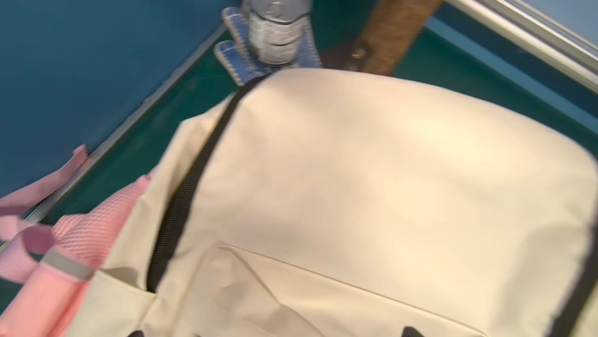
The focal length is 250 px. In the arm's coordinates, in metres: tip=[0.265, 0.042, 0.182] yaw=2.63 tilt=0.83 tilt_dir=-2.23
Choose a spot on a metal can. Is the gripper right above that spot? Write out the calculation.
Metal can: pixel (277, 20)
Where the gripper would land: (254, 301)
Error right in the picture ≈ 0.021 m
Error up in the picture ≈ 0.272 m
Picture right, in the arm's axes = (cos(yaw), sin(yaw)) = (cos(2.63), sin(2.63)) = (-0.872, 0.490)
Picture up, in the arm's axes = (-sin(yaw), cos(yaw)) = (-0.490, -0.872)
Move = error right · picture right + error up · picture up = 0.021 · (-0.872, 0.490) + 0.272 · (-0.490, -0.872) = (-0.152, -0.227) m
New position = tip + move = (0.265, 0.042) + (-0.152, -0.227) = (0.113, -0.185) m
Length of the move = √((-0.152)² + (-0.227)²) = 0.273 m
Lined up (within 0.02 m)? 0.273 ≥ 0.02, so no
